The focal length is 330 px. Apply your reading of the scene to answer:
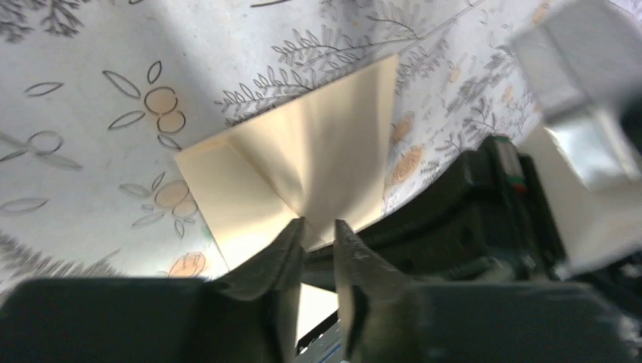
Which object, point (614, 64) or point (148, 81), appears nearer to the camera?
point (614, 64)

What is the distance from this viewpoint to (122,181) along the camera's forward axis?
0.106m

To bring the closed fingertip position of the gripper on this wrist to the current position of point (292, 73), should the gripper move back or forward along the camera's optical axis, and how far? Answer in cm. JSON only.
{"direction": "back", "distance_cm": 2.5}

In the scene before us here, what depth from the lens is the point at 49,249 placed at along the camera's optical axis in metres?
0.103

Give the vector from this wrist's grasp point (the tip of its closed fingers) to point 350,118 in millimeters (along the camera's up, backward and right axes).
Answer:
(51, -9, 16)

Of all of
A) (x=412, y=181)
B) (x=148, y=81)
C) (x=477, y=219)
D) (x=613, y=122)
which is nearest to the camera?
(x=613, y=122)

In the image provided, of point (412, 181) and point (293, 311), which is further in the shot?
point (412, 181)

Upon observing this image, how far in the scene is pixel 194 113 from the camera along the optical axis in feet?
0.355

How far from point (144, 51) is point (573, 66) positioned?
0.368ft

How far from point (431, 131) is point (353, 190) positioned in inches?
2.85

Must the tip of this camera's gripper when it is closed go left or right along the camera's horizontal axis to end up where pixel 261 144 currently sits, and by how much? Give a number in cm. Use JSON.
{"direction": "left", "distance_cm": 2.3}

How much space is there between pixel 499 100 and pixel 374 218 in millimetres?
148

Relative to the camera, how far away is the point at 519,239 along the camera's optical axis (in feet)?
0.359

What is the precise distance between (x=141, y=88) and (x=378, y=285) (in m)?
0.085

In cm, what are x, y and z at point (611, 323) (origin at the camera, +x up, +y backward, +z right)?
(-1.3, -3.1, 2.7)

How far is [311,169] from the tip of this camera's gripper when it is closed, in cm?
2.8

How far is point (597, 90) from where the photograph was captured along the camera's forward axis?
0.241 feet

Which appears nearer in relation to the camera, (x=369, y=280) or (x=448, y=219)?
(x=369, y=280)

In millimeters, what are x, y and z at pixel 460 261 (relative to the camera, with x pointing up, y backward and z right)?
(-28, -117, 50)

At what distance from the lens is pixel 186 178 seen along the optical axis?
0.120m

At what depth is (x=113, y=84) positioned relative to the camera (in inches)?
3.50

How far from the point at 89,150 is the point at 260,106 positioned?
0.057m

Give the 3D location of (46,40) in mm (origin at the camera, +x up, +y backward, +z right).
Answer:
(34, -76, -65)

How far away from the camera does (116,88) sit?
3.53 inches

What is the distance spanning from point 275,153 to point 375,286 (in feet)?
0.271

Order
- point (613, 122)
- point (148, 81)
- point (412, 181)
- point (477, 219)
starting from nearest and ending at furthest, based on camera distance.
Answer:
point (613, 122) → point (148, 81) → point (477, 219) → point (412, 181)

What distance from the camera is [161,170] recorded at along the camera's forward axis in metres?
0.112
